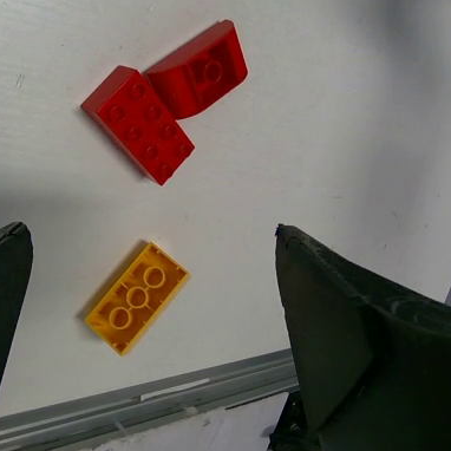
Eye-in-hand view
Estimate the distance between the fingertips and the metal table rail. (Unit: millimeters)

about 258 mm

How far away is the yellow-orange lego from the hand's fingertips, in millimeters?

about 151 mm

